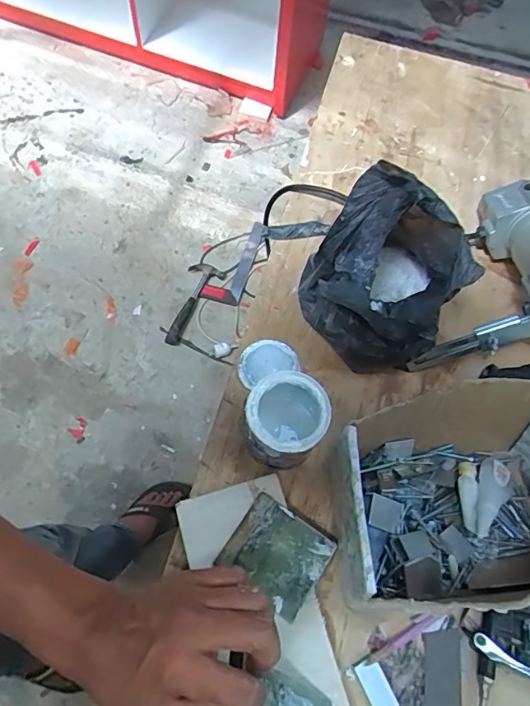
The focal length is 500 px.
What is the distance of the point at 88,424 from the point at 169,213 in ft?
2.326

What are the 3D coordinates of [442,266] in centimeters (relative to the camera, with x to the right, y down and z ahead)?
(16.6, -8.1, 46.5)

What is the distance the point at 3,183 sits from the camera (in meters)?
1.518

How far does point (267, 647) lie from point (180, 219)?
1411 mm

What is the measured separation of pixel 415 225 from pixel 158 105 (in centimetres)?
140.7

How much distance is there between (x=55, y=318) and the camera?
4.412 feet

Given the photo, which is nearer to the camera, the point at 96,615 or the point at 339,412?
the point at 96,615

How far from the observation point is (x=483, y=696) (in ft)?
1.283

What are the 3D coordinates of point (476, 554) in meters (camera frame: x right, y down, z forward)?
(0.176, 0.168, 0.414)

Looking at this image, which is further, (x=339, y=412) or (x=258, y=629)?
(x=339, y=412)

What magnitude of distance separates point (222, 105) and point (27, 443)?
1.187 meters

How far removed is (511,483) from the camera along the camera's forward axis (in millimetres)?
451

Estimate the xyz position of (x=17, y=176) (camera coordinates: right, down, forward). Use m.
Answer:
(-0.765, -0.546, 1.538)

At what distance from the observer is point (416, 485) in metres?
0.450

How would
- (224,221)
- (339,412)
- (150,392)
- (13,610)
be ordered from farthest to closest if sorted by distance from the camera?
(224,221), (150,392), (339,412), (13,610)

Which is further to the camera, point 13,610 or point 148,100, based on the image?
point 148,100

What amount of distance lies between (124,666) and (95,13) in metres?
1.863

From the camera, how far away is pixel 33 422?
1.244 metres

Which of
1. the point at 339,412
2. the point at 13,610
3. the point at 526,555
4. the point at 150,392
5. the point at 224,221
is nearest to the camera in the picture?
the point at 13,610

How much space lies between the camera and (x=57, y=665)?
1.029ft

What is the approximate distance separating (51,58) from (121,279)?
0.868m

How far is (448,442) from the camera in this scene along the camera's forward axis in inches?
18.32

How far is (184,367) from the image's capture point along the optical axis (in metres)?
1.311
